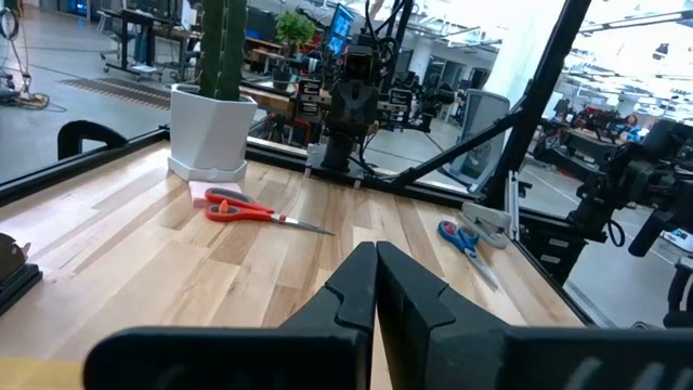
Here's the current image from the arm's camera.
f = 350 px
For the log: distance between point (43, 369) and point (280, 258)? Give it in cm. 24.1
Estimate the distance between the camera and point (62, 39). Give it in cm. 510.5
Which is further off, point (280, 258) or point (267, 297)? point (280, 258)
how far is point (62, 39) from point (670, 353) in real life
Give it in cm. 701.8
